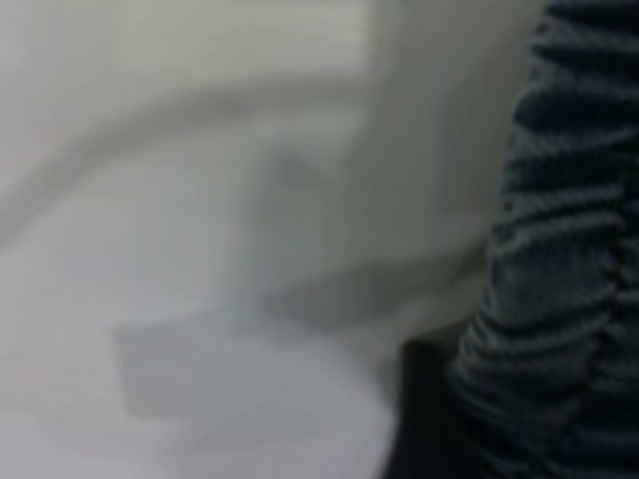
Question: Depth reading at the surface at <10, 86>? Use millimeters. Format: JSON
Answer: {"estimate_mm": 93}

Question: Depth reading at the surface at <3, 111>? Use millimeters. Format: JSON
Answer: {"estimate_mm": 94}

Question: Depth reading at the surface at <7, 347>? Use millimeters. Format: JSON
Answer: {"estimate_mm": 107}

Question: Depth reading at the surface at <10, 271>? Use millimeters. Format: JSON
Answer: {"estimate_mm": 103}

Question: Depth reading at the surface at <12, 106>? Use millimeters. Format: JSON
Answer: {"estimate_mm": 94}

